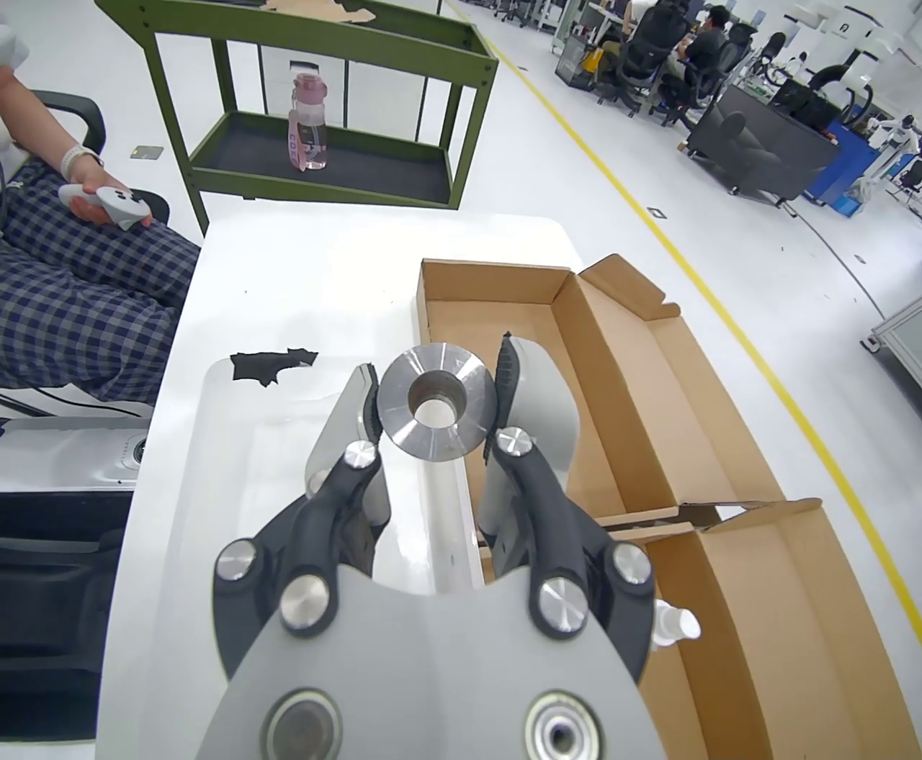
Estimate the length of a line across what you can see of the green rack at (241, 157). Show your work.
Real size ≈ 65.7 cm
Edges: (163, 116), (483, 116)
Size in pixels = 483 - 163 = 320 px
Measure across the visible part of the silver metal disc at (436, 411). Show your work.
Real size ≈ 3.9 cm
Edges: (436, 343), (436, 461)
Size in pixels = 461 - 343 = 118 px
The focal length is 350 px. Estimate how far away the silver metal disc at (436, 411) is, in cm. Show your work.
Depth = focal length · real size / size in pixels = 350 · 3.9 / 118 = 11.6 cm
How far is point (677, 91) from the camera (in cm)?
337.5
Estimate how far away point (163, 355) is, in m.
0.444
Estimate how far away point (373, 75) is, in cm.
164.8
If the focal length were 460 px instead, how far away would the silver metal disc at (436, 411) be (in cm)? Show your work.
Depth = focal length · real size / size in pixels = 460 · 3.9 / 118 = 15.2 cm
